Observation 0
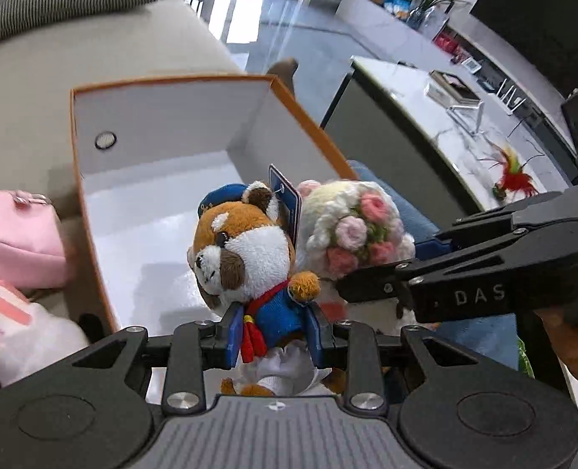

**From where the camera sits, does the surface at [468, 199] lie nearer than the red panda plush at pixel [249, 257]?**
No.

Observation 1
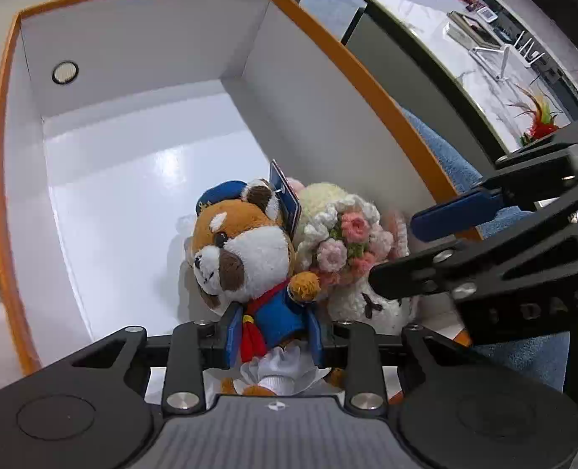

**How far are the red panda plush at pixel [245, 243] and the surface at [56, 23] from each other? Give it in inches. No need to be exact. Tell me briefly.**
Roughly 8 inches.

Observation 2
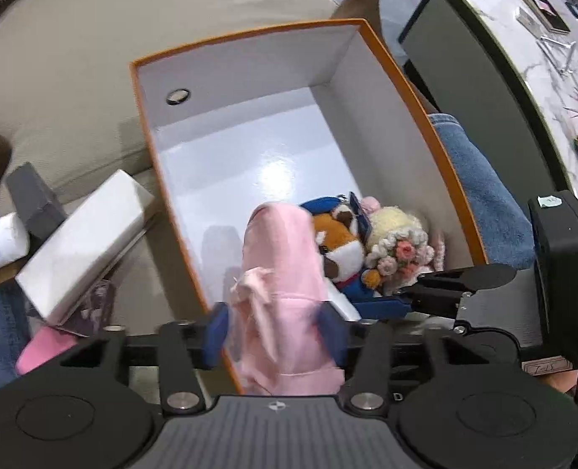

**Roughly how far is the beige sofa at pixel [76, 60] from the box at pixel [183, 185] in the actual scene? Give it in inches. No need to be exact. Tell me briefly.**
Roughly 10 inches.

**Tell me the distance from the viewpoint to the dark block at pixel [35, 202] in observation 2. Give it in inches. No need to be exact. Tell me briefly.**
Depth: 9 inches.

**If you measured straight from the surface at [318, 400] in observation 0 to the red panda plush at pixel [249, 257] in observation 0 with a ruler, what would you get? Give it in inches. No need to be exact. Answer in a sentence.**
That's roughly 3 inches.

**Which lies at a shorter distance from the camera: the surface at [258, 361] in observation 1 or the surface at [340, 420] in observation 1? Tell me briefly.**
Closer: the surface at [340, 420] in observation 1

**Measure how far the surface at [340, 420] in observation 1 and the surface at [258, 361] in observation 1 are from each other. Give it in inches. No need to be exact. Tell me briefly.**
Around 3 inches.

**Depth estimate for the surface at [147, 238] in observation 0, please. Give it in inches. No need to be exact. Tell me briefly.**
Somewhere near 12 inches.

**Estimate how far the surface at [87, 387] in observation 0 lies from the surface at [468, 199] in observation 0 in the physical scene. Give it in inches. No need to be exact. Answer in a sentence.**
It's about 27 inches.

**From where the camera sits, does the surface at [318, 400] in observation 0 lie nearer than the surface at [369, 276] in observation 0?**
Yes.

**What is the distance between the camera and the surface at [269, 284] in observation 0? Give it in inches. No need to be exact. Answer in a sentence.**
That's 5 inches.

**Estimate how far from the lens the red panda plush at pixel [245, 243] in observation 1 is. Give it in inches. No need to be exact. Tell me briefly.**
Maybe 5 inches.

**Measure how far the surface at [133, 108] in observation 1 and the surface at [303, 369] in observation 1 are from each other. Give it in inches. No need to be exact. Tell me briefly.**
Approximately 10 inches.

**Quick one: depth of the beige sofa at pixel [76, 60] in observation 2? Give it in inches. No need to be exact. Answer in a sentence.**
I'd say 12 inches.

